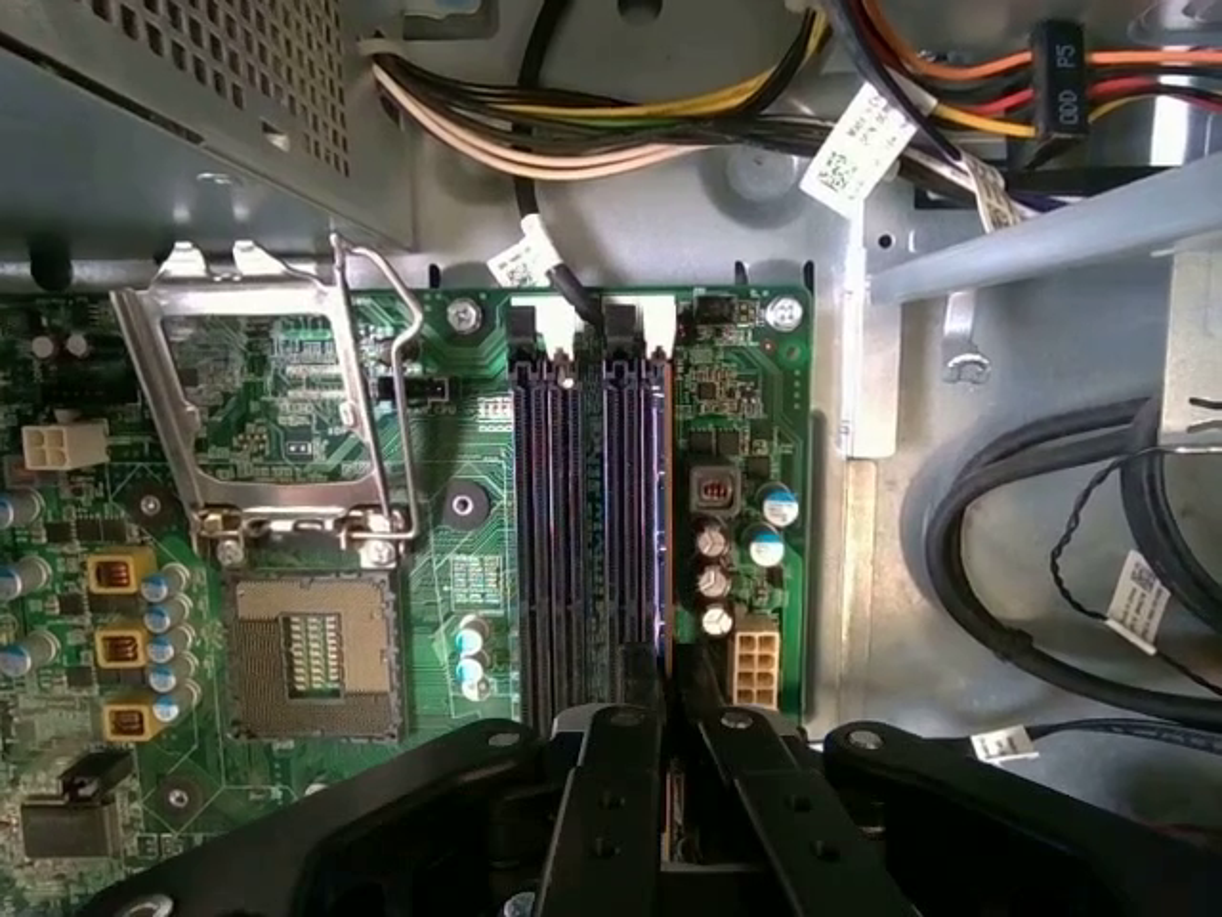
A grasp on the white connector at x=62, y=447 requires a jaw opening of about 1.0 centimeters.
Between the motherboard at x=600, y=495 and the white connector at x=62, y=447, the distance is 11.8 centimeters.
